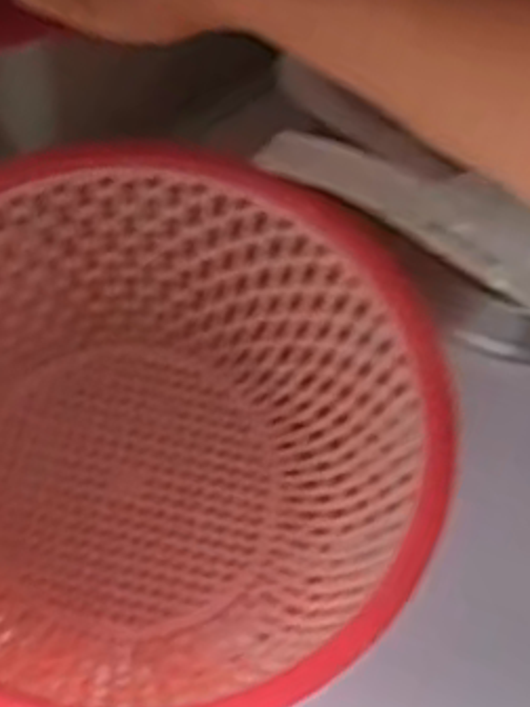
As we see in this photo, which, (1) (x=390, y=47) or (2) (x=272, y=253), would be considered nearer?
(1) (x=390, y=47)

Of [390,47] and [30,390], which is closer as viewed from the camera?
[390,47]

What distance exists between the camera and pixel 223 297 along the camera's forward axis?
0.783 m

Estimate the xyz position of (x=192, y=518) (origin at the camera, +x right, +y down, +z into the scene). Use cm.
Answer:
(-4.5, 10.2, 74.6)

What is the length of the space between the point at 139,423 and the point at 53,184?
0.517 ft

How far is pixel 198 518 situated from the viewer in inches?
29.40

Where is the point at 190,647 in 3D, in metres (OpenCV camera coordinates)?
(-0.043, 0.171, 0.699)

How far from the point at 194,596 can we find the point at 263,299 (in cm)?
18.9

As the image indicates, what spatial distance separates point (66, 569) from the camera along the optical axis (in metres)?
0.716

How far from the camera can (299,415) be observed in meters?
0.767

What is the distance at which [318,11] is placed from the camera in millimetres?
477

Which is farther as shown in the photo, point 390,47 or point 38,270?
point 38,270

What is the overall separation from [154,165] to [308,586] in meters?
0.262

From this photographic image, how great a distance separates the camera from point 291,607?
704 millimetres

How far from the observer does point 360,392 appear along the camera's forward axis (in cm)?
73.1

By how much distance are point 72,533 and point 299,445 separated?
0.151 metres

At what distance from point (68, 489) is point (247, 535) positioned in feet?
0.374

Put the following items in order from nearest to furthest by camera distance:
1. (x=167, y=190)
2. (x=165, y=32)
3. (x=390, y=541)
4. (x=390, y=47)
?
(x=390, y=47) < (x=165, y=32) < (x=390, y=541) < (x=167, y=190)

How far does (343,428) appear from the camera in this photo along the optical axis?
0.746 m

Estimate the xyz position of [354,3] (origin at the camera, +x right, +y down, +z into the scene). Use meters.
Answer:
(0.031, -0.127, 0.469)

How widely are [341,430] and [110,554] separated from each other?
0.522ft

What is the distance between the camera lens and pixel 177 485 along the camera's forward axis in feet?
2.479

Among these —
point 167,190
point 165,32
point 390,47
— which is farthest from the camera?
point 167,190
